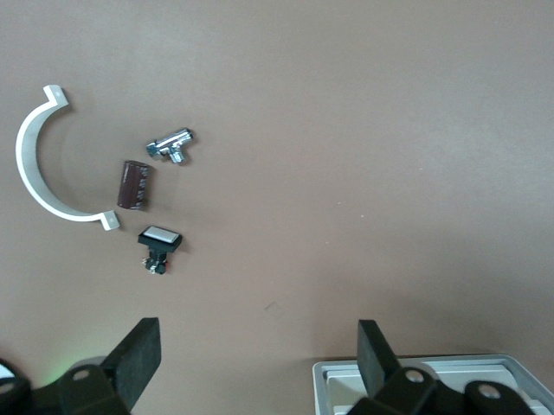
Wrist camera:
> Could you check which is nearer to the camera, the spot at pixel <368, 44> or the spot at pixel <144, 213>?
spot at pixel <368, 44>
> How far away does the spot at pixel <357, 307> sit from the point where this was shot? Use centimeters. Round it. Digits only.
48
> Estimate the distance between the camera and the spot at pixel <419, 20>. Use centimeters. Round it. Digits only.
40
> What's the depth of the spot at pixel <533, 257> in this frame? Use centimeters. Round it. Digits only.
45
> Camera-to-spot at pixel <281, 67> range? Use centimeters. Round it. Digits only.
42
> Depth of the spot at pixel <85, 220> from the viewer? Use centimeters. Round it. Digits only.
45
